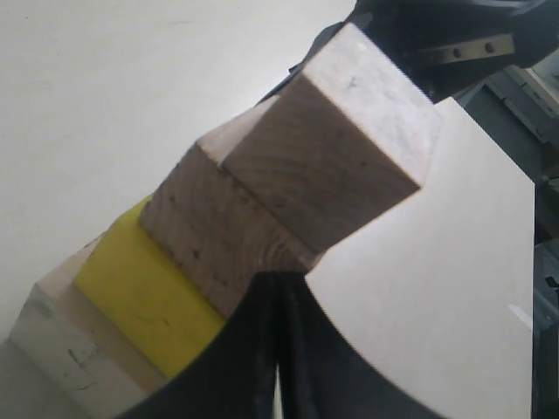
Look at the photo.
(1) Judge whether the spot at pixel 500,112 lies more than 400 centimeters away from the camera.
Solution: no
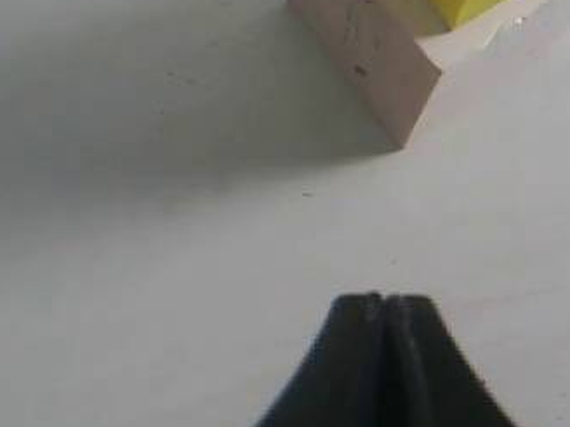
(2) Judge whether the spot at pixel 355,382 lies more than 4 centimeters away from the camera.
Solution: yes
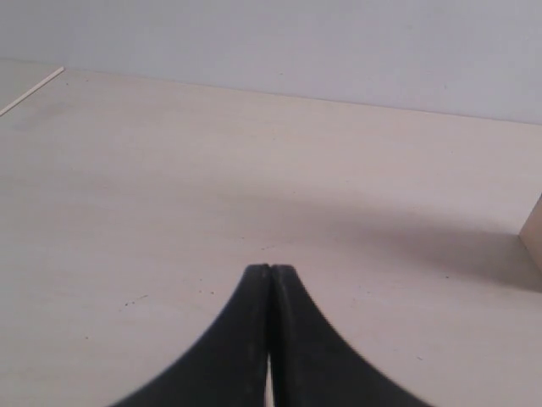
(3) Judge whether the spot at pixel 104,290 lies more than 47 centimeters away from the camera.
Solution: no
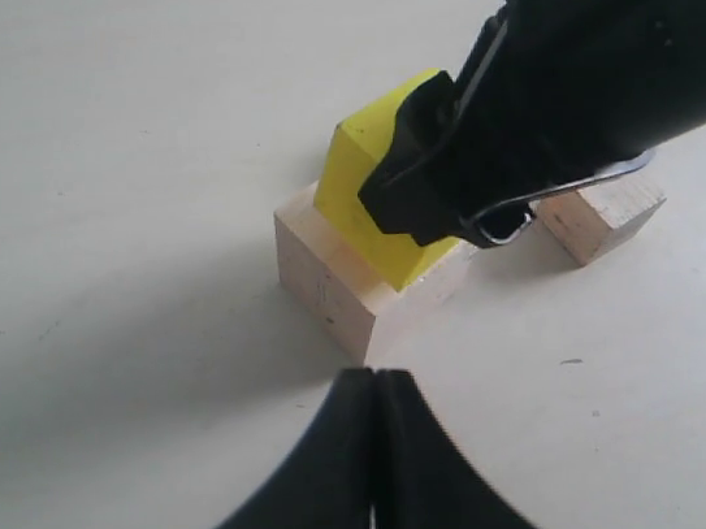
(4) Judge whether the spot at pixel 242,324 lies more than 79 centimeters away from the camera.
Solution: no
